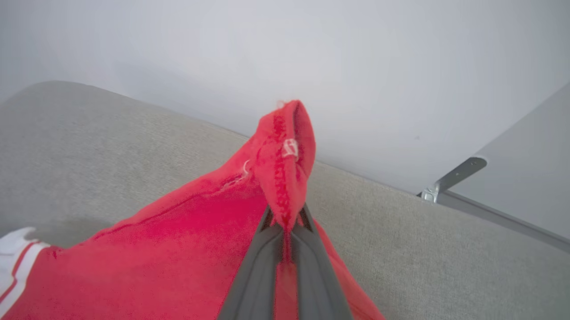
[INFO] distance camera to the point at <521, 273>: 21.7 centimeters
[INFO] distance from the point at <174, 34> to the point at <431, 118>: 48.2 centimeters
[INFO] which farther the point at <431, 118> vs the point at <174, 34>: the point at <174, 34>
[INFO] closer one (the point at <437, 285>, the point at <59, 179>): the point at <437, 285>
